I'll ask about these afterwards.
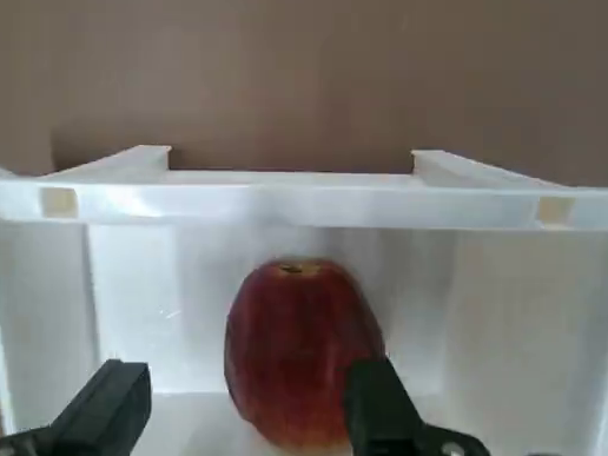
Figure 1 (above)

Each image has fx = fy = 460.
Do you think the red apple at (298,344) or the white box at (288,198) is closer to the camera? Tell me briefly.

the white box

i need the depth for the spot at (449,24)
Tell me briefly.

Approximately 8.5 in.

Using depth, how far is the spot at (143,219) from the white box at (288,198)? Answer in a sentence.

That's roughly 1.6 in.

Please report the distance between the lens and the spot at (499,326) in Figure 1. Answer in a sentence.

The camera is 8.3 in from the spot at (499,326) in Figure 1.

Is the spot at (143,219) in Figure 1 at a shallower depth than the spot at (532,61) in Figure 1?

Yes

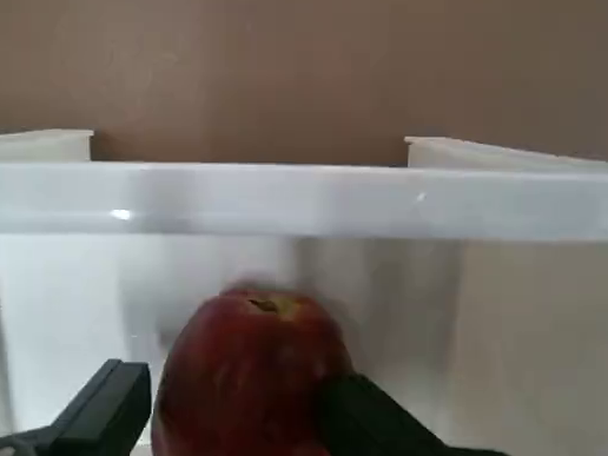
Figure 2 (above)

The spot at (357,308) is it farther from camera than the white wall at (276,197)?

Yes

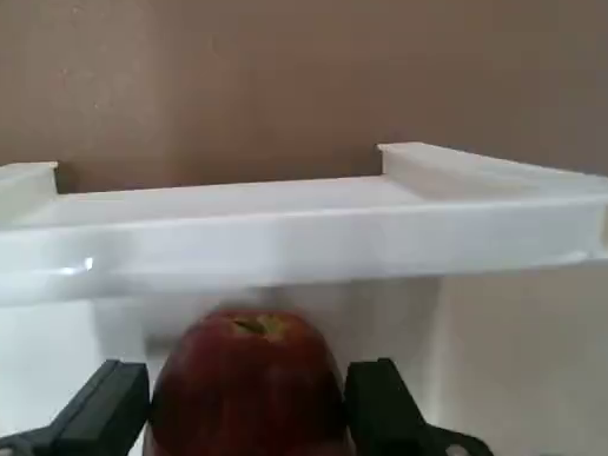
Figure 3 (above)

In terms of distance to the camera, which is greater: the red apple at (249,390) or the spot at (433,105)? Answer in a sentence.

That's the spot at (433,105).

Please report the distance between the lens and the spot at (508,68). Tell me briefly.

7.0 in.

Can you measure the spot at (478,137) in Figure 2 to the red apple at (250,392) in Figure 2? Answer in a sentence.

The distance is about 5.1 in.

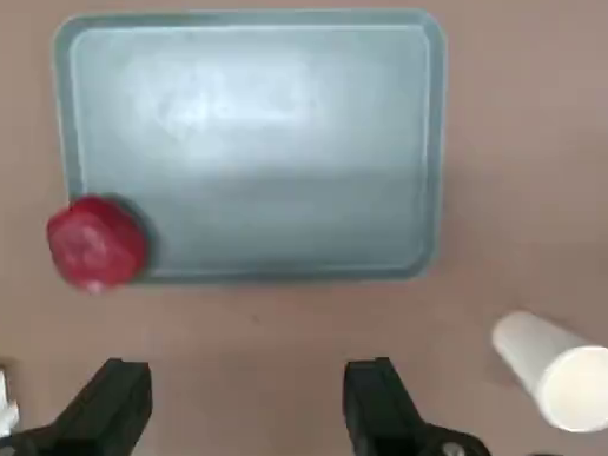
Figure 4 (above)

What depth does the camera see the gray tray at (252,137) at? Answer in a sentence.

The depth is 16.8 in.

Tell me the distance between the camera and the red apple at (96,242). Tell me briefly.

Maybe 14.5 in.

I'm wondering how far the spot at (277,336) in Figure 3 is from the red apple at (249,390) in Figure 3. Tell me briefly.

Roughly 0.7 in.

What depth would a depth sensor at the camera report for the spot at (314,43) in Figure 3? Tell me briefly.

Maybe 6.5 in.

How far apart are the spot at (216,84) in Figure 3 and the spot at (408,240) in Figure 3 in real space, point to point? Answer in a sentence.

They're about 4.6 in apart.

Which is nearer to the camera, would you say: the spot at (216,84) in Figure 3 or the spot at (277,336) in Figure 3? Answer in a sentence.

The spot at (277,336) in Figure 3 is in front.

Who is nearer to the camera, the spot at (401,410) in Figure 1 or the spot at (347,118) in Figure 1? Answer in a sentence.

The spot at (401,410) in Figure 1 is nearer.

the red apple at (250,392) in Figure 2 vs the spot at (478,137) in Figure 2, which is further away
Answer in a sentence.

That's the spot at (478,137) in Figure 2.

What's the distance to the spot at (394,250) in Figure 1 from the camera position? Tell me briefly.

Close to 9.6 in.

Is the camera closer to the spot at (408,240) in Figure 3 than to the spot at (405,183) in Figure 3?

Yes

